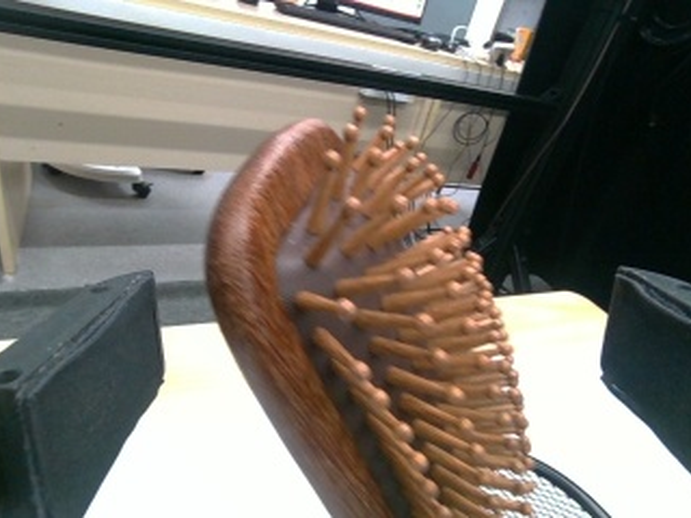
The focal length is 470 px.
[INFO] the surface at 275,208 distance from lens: 0.3 ft
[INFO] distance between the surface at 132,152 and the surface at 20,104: 0.8 ft
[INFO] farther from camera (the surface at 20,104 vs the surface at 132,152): the surface at 132,152
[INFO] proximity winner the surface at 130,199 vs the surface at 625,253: the surface at 625,253
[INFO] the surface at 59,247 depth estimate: 4.5 ft
